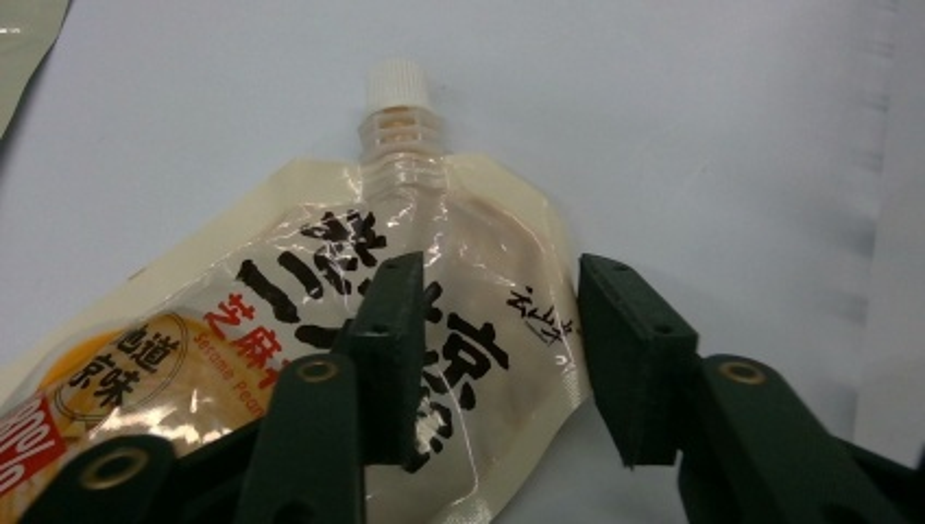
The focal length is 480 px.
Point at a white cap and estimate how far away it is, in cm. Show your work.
Pixel: (395, 81)
Opposite edges: (367, 88), (426, 84)
Span in pixels = √((426 - 367)² + (88 - 84)²) = 59 px
Physical span ≈ 1.8 cm
Distance = focal length · physical span / span in pixels = 480 · 1.8 / 59 = 14.6 cm
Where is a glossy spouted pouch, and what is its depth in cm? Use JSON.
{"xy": [164, 363], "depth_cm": 9.2}
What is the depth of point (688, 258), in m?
0.12
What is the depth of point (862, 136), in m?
0.14
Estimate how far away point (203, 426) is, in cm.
8.7
